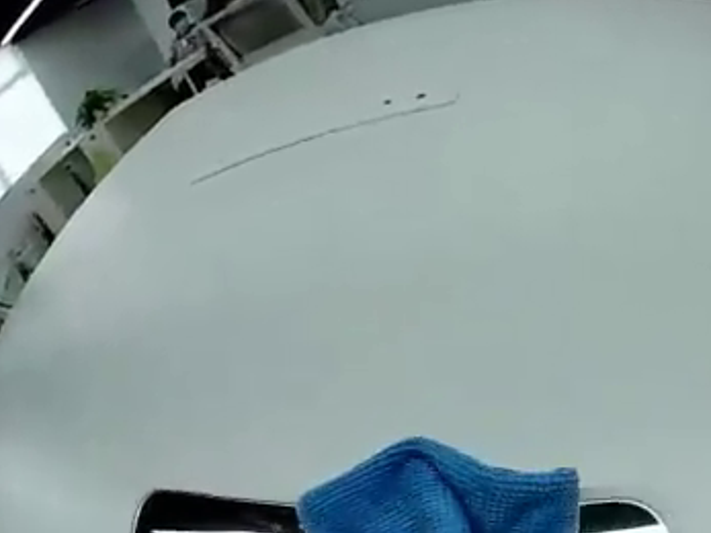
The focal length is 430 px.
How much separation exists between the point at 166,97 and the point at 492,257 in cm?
419.7

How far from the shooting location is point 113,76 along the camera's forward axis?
3757 mm

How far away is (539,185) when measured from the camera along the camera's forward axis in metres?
0.237

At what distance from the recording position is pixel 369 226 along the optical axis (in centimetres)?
26.4

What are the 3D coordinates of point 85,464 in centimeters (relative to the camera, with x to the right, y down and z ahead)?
(-18.5, 11.4, 22.2)

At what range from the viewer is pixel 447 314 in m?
0.191

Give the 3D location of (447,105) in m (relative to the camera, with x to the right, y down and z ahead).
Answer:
(0.076, -0.148, 0.365)

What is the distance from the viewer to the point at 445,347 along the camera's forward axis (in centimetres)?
17.9

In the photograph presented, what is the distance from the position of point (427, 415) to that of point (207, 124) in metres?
0.655

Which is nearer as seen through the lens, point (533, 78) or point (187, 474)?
point (187, 474)

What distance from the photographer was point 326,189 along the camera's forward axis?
32.1 cm

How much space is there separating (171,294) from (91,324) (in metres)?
0.114

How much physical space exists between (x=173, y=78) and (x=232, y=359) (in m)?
3.989

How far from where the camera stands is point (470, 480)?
0.097 metres

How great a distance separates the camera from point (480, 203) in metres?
0.242

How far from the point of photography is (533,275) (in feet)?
0.620

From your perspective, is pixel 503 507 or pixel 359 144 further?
pixel 359 144

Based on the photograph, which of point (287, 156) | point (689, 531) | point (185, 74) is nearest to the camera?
point (689, 531)

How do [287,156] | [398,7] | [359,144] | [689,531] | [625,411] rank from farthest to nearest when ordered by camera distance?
1. [398,7]
2. [287,156]
3. [359,144]
4. [625,411]
5. [689,531]

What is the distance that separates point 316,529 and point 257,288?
17.3 cm

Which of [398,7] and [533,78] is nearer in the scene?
[533,78]

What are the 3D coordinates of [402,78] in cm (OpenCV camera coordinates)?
(4.5, -21.6, 46.0)

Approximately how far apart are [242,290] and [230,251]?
2.14 inches
